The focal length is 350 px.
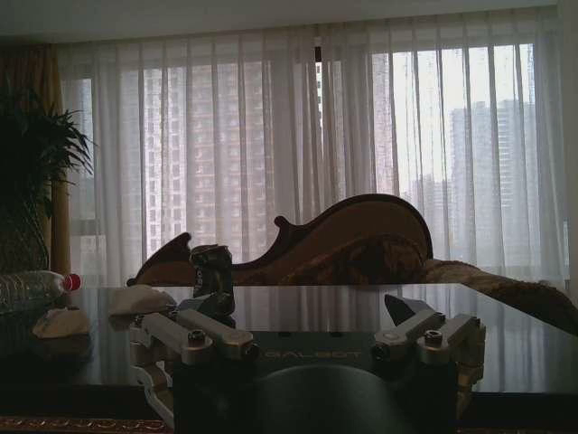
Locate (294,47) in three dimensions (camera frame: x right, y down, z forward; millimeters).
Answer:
(70, -1248, 2556)

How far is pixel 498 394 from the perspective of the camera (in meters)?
0.260

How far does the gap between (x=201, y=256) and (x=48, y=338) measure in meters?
0.197

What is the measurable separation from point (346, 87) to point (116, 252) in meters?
2.096

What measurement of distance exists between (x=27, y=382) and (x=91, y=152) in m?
2.798

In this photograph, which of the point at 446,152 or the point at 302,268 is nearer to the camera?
the point at 302,268

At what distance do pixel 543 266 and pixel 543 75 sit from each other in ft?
4.322

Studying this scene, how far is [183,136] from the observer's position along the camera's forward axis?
8.537 ft

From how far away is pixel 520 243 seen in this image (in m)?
2.400

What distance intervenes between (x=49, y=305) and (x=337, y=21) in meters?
2.445

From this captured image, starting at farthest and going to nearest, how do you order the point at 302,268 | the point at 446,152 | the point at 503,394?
the point at 446,152
the point at 302,268
the point at 503,394

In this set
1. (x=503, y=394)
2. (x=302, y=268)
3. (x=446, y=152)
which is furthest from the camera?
(x=446, y=152)

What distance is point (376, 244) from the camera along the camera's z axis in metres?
1.629

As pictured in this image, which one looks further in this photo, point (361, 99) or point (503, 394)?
point (361, 99)

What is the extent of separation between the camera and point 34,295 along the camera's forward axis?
56.0cm

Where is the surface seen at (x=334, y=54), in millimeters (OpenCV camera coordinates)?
(358, -1192, 2549)

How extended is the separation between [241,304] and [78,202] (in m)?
2.662

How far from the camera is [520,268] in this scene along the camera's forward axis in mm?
2393

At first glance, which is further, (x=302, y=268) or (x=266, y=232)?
(x=266, y=232)

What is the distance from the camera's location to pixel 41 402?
26.9 cm

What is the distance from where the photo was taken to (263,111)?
2557mm

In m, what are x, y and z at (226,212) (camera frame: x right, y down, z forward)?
(-0.427, -0.051, 2.563)

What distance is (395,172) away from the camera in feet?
8.188
